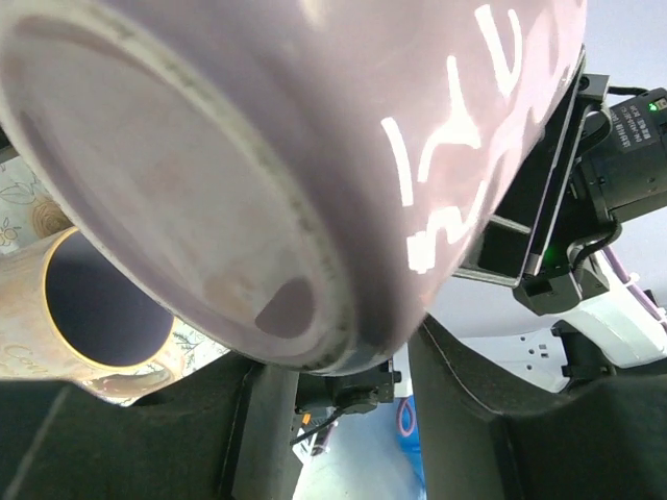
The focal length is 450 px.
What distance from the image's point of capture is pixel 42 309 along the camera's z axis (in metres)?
0.220

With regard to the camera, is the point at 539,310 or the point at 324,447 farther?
the point at 324,447

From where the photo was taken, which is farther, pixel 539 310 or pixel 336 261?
pixel 539 310

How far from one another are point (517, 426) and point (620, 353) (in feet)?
1.517

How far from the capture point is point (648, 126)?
0.225 meters

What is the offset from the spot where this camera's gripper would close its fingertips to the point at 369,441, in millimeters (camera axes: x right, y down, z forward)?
(54, 303, 601)

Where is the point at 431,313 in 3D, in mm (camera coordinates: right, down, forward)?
(193, 123, 861)

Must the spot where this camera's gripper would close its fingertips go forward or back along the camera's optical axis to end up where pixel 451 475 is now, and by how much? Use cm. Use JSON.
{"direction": "back", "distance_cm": 7.2}

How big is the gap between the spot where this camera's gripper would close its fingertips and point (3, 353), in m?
0.201

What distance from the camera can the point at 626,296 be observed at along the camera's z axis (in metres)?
0.361

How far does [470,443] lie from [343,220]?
3.9 cm

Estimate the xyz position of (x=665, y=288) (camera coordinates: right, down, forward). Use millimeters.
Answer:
(572, 65, 729)

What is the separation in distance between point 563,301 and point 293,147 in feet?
0.931

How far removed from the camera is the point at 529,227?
0.588 feet

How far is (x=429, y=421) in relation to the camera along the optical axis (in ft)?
0.317

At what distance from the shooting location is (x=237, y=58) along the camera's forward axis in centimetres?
6.3

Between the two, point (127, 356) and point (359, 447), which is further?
point (359, 447)

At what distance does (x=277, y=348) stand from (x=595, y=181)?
0.219 meters

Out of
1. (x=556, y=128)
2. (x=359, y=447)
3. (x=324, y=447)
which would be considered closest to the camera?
(x=556, y=128)

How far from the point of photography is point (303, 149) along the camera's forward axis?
68mm

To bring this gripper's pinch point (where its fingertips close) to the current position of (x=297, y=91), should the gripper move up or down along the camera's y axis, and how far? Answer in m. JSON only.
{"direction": "up", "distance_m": 0.043}

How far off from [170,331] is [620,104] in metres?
0.294

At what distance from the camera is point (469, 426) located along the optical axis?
6.5 cm

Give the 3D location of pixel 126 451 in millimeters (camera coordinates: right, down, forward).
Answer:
(-20, 19, 43)

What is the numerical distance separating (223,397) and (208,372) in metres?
0.018

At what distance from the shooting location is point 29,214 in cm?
34.9

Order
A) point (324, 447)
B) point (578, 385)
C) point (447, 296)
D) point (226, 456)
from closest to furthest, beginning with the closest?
point (226, 456) < point (578, 385) < point (324, 447) < point (447, 296)
